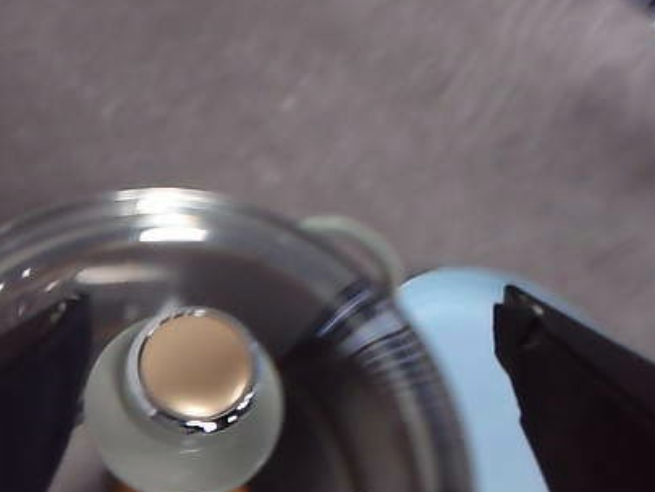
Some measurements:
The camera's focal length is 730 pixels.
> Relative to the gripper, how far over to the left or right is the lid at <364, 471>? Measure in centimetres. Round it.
3 centimetres right
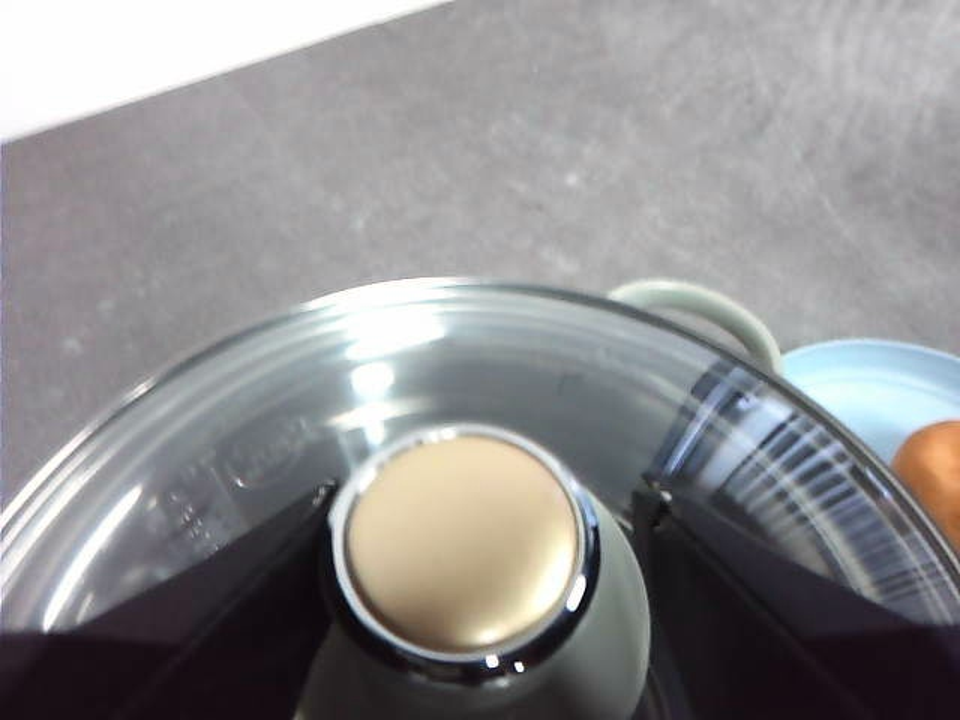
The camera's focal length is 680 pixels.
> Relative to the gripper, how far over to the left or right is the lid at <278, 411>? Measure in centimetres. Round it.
7 centimetres left
